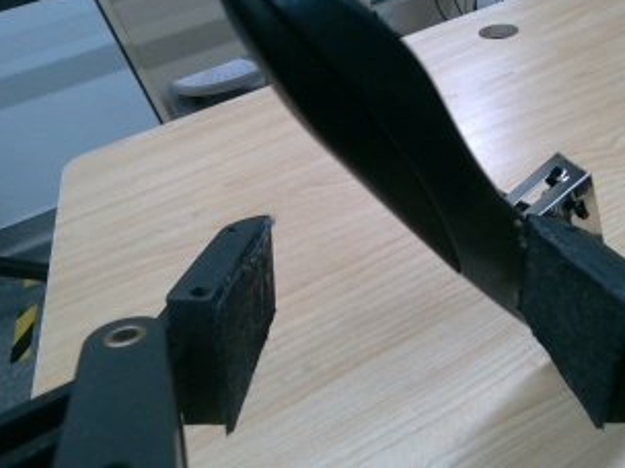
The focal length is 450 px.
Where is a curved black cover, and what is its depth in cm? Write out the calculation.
Position in the image: (346, 74)
Opposite edges: (346, 163), (433, 87)
Size in the image = √((433 - 346)² + (163 - 87)²) = 116 px
Real size ≈ 2.5 cm
Distance = focal length · real size / size in the image = 450 · 2.5 / 116 = 9.7 cm
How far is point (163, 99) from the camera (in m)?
1.41
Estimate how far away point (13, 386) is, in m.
1.07
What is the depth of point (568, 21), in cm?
56.1
